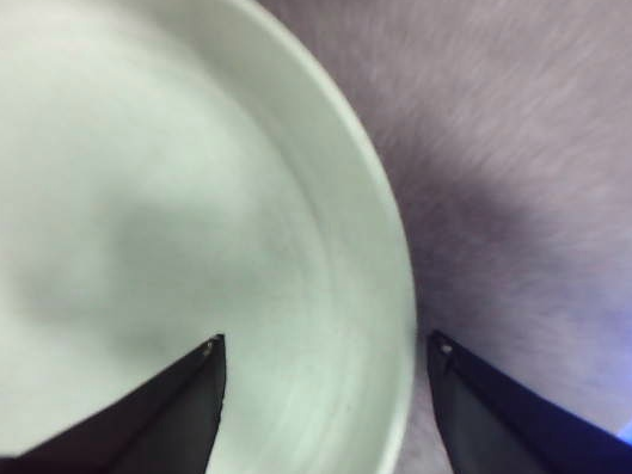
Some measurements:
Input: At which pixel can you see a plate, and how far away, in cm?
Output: (117, 194), 16.3 centimeters
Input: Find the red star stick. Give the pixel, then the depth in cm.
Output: No red star stick in view.
